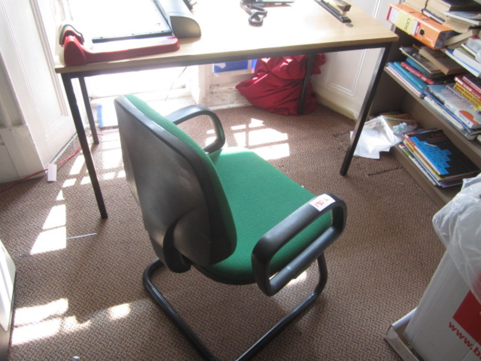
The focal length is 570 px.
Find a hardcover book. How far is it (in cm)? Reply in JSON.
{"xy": [441, 61], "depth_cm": 228.8}
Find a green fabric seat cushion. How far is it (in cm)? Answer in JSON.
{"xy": [258, 211], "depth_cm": 177.6}
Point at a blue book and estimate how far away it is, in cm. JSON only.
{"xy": [408, 76], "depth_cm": 243.8}
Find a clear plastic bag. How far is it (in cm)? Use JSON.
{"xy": [381, 135], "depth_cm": 273.3}
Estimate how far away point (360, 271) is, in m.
2.166
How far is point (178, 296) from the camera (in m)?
2.055
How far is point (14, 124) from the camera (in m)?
2.324
